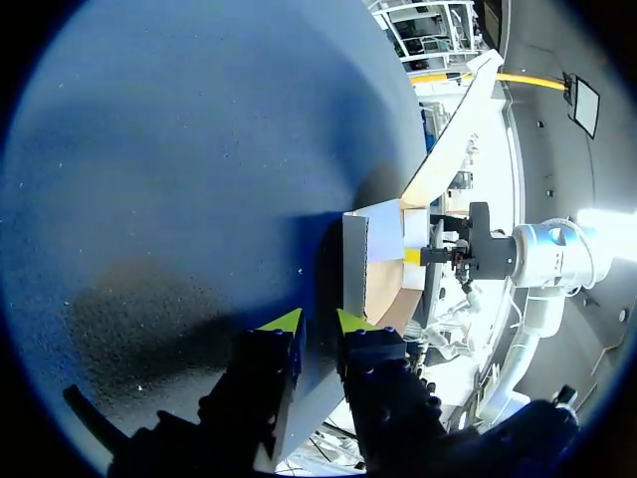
For this image, determine the depth of the spot at pixel [286, 182]. Roughly is fine. Spell it out.
Eleven centimetres
Depth reading at the spot at pixel [424, 184]? Roughly is fine. Spell it out.
Seventeen centimetres
Work out how far the spot at pixel [387, 314] is from the camera's viewpoint. Roughly is fine. Spell it out.
Twenty-six centimetres
Can you tell how far the spot at pixel [368, 83] is from the camera? Roughly is fine. Spell it out.
Twenty-one centimetres
Which is at a greater distance from the camera, the spot at pixel [338, 88] or the spot at pixel [362, 122]?
The spot at pixel [362, 122]
Under 200 centimetres from the camera, the spot at pixel [468, 284]? (Y/N)
Y
Using depth, how far is the spot at pixel [368, 83] from the spot at pixel [362, 122]? Roughly is fine. Spell it out.
Eight centimetres
